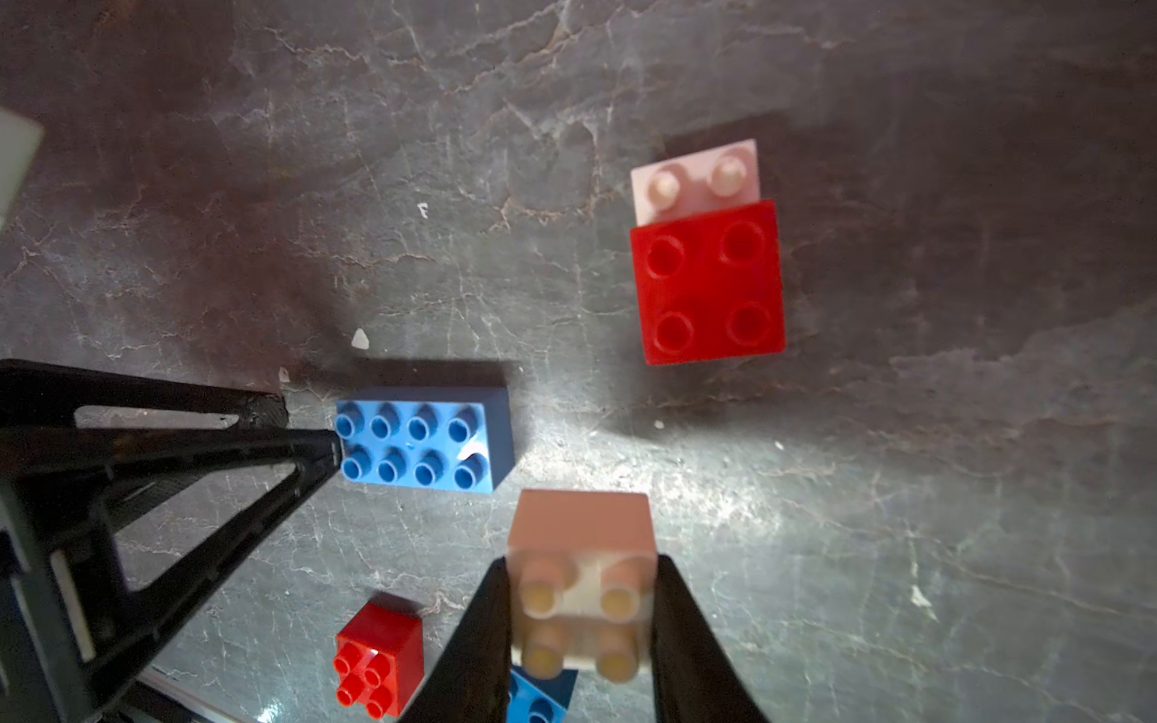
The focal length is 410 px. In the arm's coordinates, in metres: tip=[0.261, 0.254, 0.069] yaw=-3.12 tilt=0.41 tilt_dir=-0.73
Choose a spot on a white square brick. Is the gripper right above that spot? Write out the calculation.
White square brick: at (582, 626)
Where the gripper would land: (574, 587)
Gap right in the picture ≈ 0.004 m
Gap up in the picture ≈ -0.002 m
Picture right, in the arm's axes = (cos(yaw), sin(yaw)) = (cos(-3.12), sin(-3.12)) = (-1.000, -0.022)
Picture up, in the arm's axes = (-sin(yaw), cos(yaw)) = (0.022, -1.000)
Move = gap right × picture right + gap up × picture up = 0.004 × (-1.000, -0.022) + (-0.002) × (0.022, -1.000) = (-0.004, 0.002) m
New position = tip + move = (0.261, 0.254) + (-0.004, 0.002) = (0.257, 0.256) m
Length of the move = √((-0.004)² + 0.002²) = 0.004 m
Lined up (within 0.02 m)? 0.004 < 0.02, so yes
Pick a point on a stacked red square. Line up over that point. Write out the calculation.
Stacked red square: at (708, 282)
Where the gripper would land: (574, 587)
Gap right in the picture ≈ 0.025 m
Gap up in the picture ≈ 0.065 m
Picture right, in the arm's axes = (cos(yaw), sin(yaw)) = (cos(-3.12), sin(-3.12)) = (-1.000, -0.022)
Picture up, in the arm's axes = (-sin(yaw), cos(yaw)) = (0.022, -1.000)
Move = gap right × picture right + gap up × picture up = 0.025 × (-1.000, -0.022) + 0.065 × (0.022, -1.000) = (-0.024, -0.066) m
New position = tip + move = (0.261, 0.254) + (-0.024, -0.066) = (0.237, 0.188) m
Length of the move = √((-0.024)² + (-0.066)²) = 0.070 m
Lined up already (within 0.02 m)? 0.070 ≥ 0.02, so no
